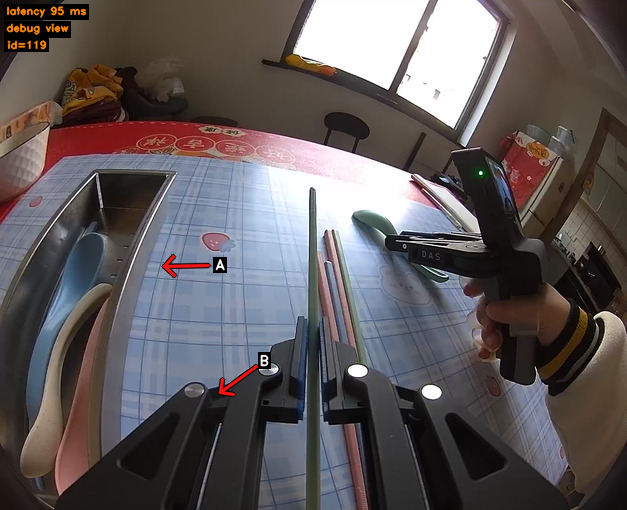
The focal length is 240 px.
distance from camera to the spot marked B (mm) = 72
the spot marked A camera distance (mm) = 160
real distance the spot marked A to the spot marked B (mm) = 126
